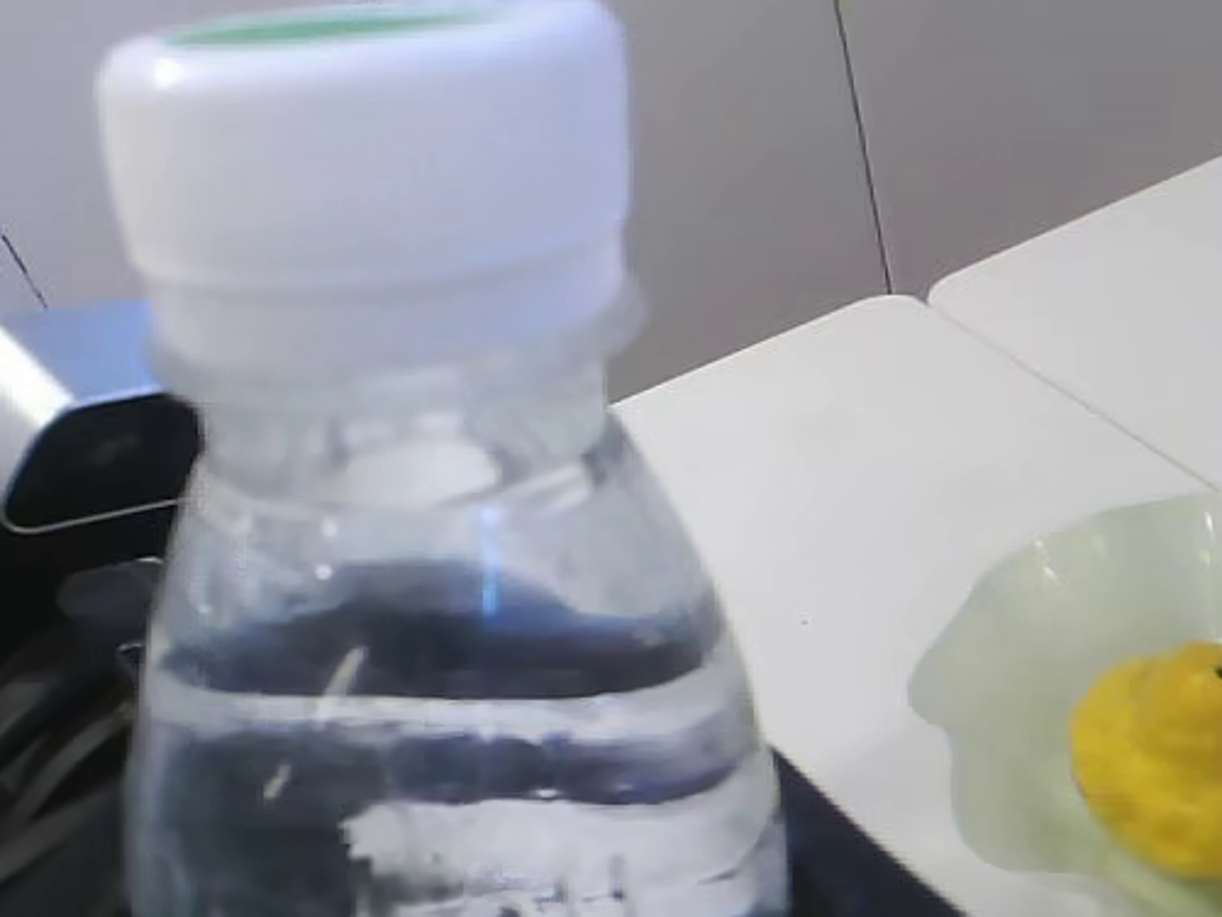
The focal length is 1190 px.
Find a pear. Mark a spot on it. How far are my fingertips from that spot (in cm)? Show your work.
Where the fingertips would meet: pixel (456, 773), depth ~ 12.1 cm
Pear: pixel (1169, 754), depth ~ 37.6 cm
Ahead = object depth - fingertip depth = 37.6 - 12.1 = 25.5 cm
Right of the fingertips ~ 22.0 cm
Down from the fingertips ~ 4.7 cm
Total distance = sqrt(ahead**2 + right**2 + down**2) = sqrt(25.5**2 + 22.0**2 + 4.7**2) = 34.0 cm
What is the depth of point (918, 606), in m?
0.56
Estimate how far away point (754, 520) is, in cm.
65.1
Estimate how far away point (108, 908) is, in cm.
8.6
